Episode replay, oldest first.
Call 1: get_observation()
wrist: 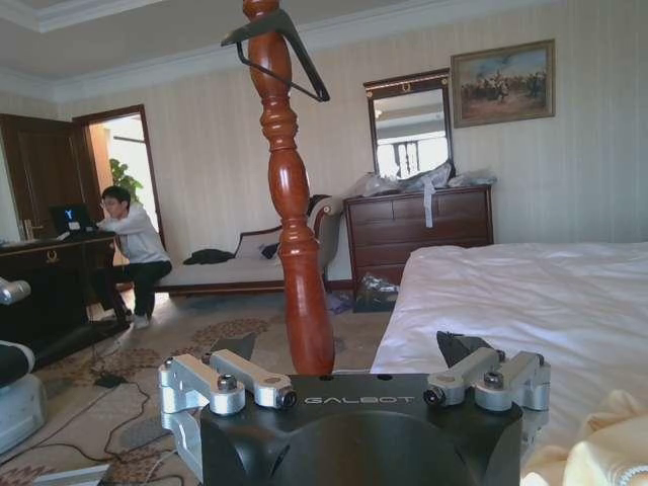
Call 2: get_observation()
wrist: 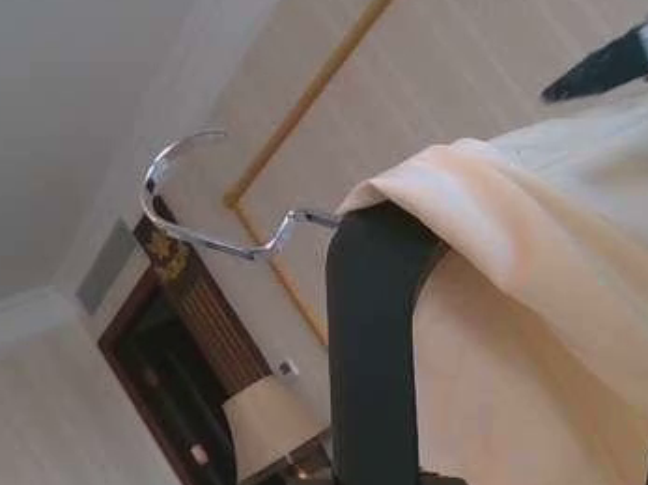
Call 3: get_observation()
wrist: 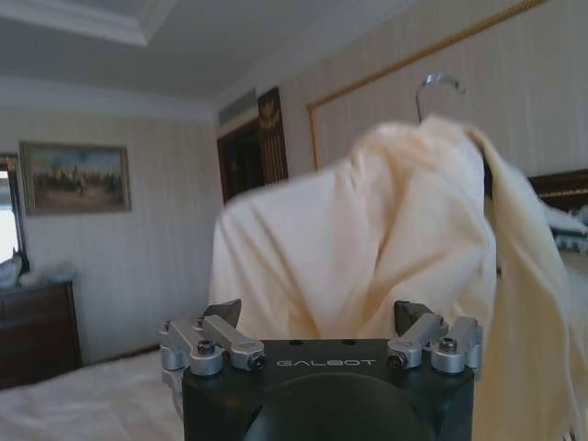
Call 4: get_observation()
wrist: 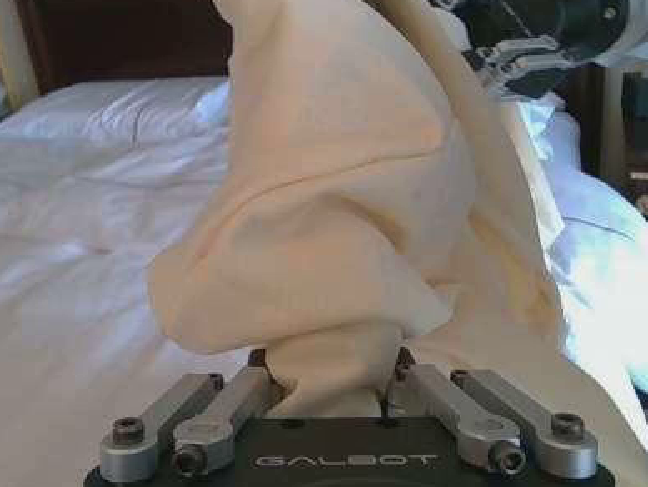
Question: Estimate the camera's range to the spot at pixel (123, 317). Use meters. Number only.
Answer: 0.93

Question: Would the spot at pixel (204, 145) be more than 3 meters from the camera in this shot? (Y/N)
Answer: N

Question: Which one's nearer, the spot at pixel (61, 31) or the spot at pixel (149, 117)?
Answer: spot at pixel (149, 117)

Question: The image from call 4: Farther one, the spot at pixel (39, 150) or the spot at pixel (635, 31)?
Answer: spot at pixel (39, 150)

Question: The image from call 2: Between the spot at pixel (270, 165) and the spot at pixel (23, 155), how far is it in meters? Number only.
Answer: 0.95

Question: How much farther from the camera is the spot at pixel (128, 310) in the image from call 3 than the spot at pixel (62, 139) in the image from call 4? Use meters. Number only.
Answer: 1.59

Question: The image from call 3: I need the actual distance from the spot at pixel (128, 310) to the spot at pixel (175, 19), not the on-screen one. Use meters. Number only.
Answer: 2.49

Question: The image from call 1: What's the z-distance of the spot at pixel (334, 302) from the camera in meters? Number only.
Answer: 3.31

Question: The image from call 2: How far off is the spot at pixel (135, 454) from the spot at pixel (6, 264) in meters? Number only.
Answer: 1.17

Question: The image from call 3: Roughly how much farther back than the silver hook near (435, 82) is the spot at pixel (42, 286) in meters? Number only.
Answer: 0.57

